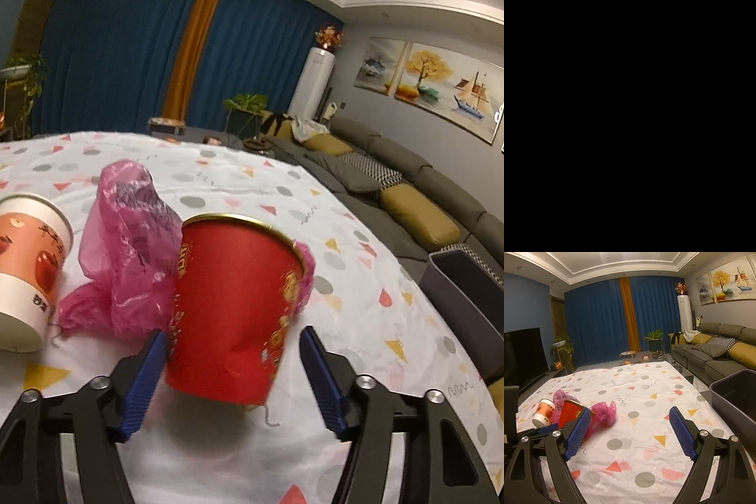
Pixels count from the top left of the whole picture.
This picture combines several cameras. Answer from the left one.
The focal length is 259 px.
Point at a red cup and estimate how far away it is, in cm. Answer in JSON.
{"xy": [233, 308], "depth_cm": 10.6}
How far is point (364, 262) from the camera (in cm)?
32.2
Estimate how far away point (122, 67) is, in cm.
198.1
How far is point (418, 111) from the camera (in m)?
1.592
